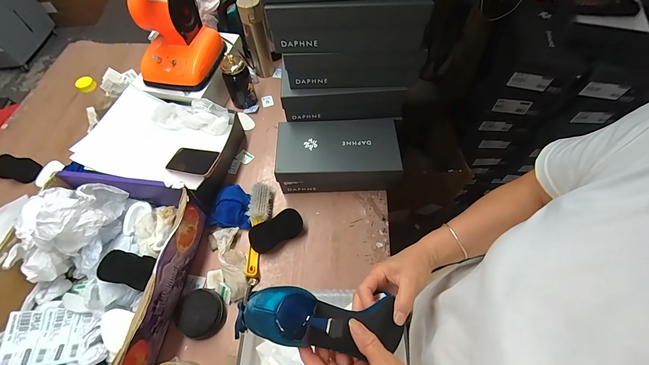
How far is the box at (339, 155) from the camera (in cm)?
74.4
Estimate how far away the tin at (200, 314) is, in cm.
59.8
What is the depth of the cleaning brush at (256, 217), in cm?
69.6
